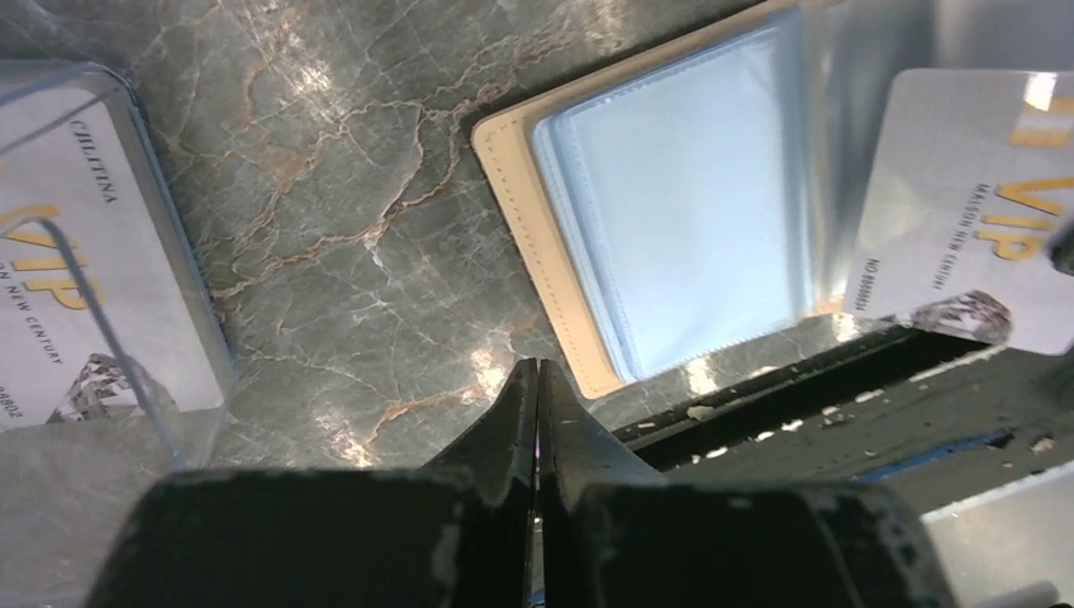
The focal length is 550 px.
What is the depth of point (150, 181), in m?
0.12
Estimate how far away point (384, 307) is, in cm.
16.1
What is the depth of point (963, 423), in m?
0.25
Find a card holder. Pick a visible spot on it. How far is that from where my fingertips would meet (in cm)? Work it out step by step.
Where the fingertips would meet: at (538, 374), depth: about 14.9 cm
Card holder: at (673, 165), depth: about 13.9 cm
Forward = object depth - fingertip depth = 13.9 - 14.9 = -1.0 cm
Right of the fingertips: about 3.4 cm
Down from the fingertips: about -5.4 cm
Total distance = sqrt(forward^2 + right^2 + down^2) = sqrt((-1.0)^2 + 3.4^2 + (-5.4)^2) = 6.5 cm
